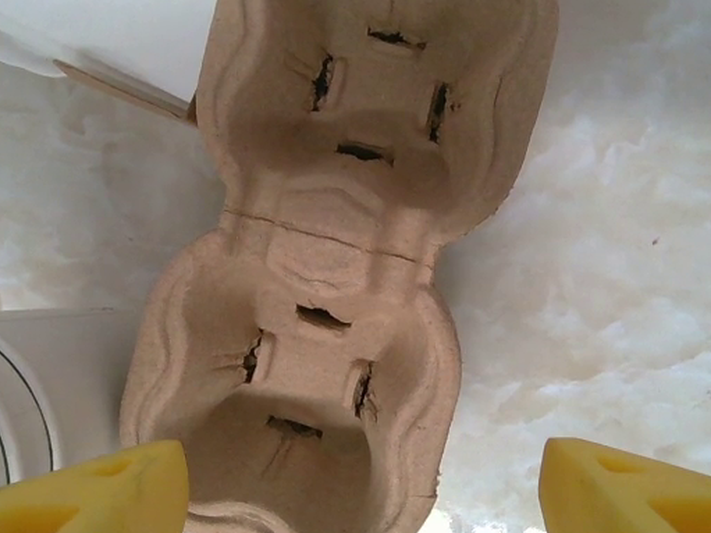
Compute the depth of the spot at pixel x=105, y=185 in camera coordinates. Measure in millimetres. Somewhere near 263 mm.
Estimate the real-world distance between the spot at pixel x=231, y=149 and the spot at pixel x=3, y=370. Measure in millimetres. Somewhere around 90 mm.
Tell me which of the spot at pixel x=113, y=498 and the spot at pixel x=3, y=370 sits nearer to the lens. The spot at pixel x=113, y=498, I think.
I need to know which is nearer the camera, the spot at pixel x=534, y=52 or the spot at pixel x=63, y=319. That's the spot at pixel x=534, y=52.
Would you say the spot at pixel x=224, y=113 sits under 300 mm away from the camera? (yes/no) yes
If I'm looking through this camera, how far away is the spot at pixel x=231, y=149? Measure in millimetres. Around 176 mm.
